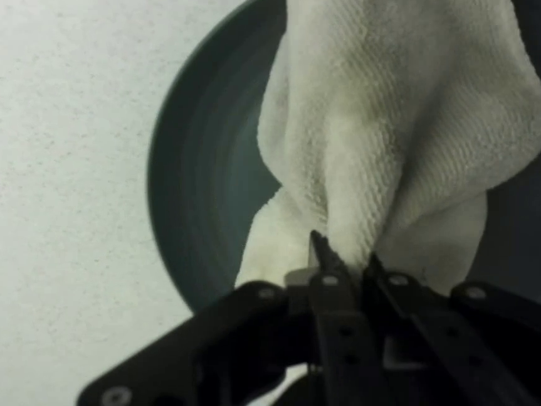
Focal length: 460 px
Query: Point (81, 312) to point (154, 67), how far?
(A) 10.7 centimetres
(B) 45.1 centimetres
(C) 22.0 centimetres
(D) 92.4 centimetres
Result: (C)
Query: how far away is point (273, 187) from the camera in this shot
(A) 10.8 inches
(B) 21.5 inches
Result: (A)
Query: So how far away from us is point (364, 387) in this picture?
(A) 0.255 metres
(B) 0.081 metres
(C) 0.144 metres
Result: (B)
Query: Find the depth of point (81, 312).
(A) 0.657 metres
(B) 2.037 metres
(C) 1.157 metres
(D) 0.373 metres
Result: (D)
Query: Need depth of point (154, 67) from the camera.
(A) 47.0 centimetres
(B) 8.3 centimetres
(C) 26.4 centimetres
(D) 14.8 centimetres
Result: (C)
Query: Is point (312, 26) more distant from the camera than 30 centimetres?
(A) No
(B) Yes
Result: (A)
